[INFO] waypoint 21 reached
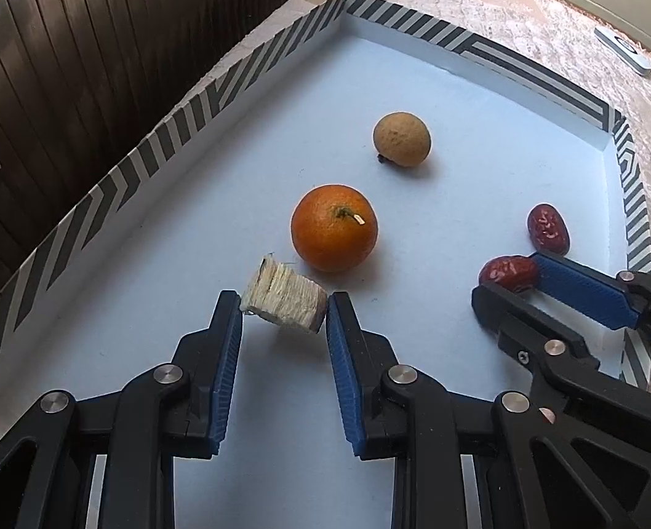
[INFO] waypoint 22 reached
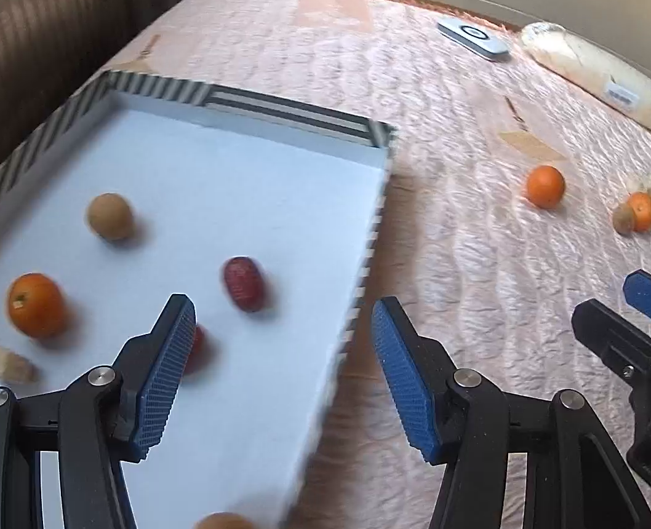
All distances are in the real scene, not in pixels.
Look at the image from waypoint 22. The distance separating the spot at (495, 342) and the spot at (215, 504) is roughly 6 in.
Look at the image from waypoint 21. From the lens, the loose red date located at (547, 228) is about 6 in away.
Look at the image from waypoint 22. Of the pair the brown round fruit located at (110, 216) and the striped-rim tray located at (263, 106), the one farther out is the striped-rim tray.
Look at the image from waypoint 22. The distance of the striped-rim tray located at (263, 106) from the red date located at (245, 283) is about 5 in.
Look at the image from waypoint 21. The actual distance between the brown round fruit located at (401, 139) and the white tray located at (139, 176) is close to 5 in.
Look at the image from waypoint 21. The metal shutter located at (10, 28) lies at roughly 6 in from the camera.
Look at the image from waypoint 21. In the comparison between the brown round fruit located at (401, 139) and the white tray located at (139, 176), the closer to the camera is the white tray.
